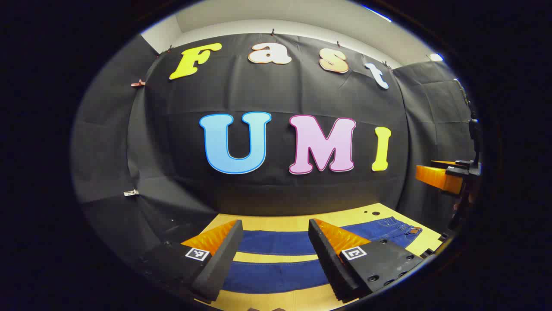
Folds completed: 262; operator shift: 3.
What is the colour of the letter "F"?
The letter "F" is yellow.
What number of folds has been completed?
The number of folds completed is 262.
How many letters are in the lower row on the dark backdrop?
Three letters
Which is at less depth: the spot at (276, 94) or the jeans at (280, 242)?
the jeans
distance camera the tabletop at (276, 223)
67.6 cm
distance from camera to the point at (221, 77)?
56.7 cm
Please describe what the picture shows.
The picture shows a fisheye view of a gripper's two fingers over a table with dark blue fabric on it, in front of a black cloth backdrop decorated with colourful letters.
